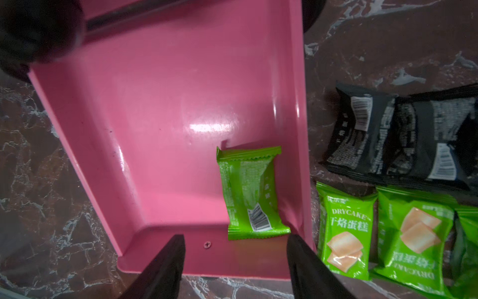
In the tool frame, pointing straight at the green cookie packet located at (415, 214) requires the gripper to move down.
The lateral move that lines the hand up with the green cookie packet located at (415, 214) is 15.0cm to the right.
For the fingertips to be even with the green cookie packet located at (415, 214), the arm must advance 4.0cm.
